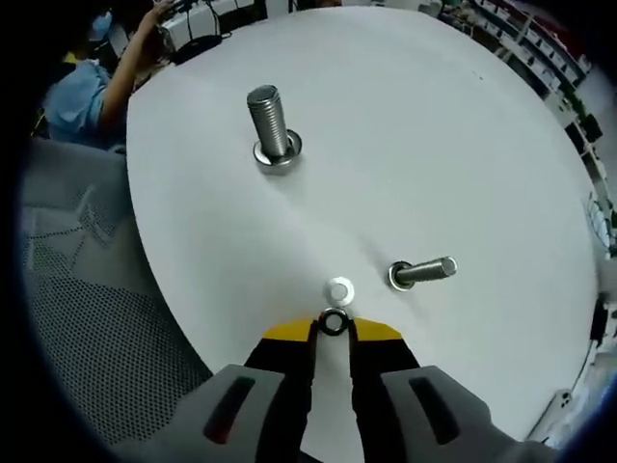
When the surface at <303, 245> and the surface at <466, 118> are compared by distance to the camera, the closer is the surface at <303, 245>.
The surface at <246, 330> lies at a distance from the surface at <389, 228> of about 12.4cm.
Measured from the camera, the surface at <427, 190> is 15.1cm away.
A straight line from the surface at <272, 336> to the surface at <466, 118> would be 30.2cm long.
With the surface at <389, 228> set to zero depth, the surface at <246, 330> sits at -2.3cm.
